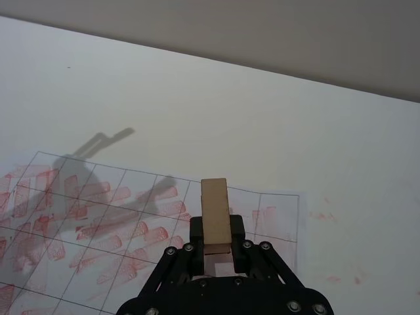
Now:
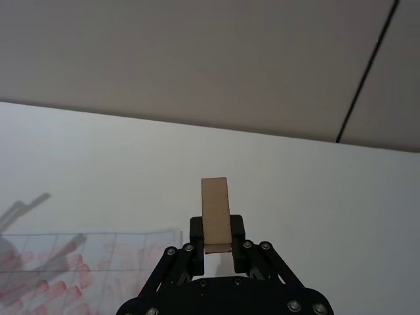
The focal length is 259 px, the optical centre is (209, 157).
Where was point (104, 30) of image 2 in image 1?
out of view
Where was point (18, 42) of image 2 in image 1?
out of view
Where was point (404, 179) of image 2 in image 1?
out of view
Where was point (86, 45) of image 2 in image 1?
out of view
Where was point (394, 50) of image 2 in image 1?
out of view
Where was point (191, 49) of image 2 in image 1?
out of view
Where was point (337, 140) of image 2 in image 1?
out of view
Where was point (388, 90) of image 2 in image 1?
out of view
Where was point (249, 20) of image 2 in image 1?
out of view
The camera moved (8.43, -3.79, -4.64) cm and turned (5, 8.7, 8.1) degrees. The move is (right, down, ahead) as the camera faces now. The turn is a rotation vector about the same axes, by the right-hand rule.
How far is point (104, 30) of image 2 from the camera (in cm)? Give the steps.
Same point in image 1: out of view, so can't triangulate
Estimated depth ≈ 32.5 cm
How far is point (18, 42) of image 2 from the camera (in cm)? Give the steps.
Same point in image 1: out of view, so can't triangulate
Estimated depth ≈ 36.9 cm
